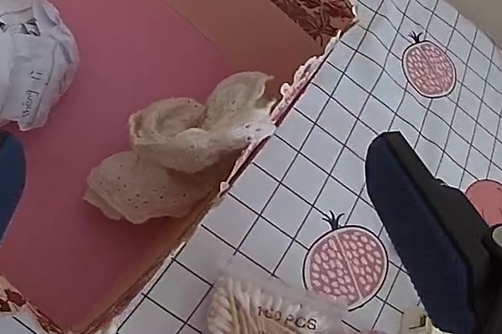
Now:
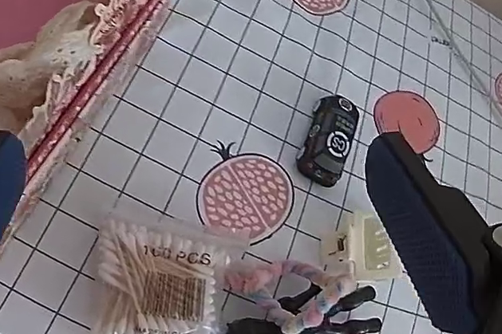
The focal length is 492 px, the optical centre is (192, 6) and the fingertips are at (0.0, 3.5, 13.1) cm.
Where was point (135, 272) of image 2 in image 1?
[246, 331]
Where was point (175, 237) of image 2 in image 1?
[284, 300]
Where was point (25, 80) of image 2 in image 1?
[205, 150]
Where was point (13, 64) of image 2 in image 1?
[197, 133]
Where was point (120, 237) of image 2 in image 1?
[236, 296]
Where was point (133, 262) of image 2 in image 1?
[245, 321]
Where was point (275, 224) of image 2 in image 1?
[368, 295]
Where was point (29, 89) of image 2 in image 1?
[205, 159]
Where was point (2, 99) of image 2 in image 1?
[168, 160]
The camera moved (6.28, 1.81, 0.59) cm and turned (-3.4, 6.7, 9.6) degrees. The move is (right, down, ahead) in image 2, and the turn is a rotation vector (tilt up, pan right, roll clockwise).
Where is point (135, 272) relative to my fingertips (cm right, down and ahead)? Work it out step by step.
Match in image 1: (246, 331)
Lens distortion: too large to triangulate
Estimated depth ≈ 24.1 cm
Right of the camera ≈ -3.1 cm
Down from the camera ≈ 14.7 cm
From the fingertips = (right, down, depth) - fingertips = (-3.1, 14.7, 24.1) - (0.0, 3.5, 13.1) = (-3.1, 11.2, 11.0) cm
Is that point where the fingertips would close? no
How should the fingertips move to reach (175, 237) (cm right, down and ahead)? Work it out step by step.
Match in image 1: (284, 300)
Lens distortion: too large to triangulate
Estimated depth ≈ 26.3 cm
Right of the camera ≈ -1.0 cm
Down from the camera ≈ 13.4 cm
From the fingertips = (right, down, depth) - fingertips = (-1.0, 13.4, 26.3) - (0.0, 3.5, 13.1) = (-1.0, 9.9, 13.2) cm
Is that point where the fingertips would close? no
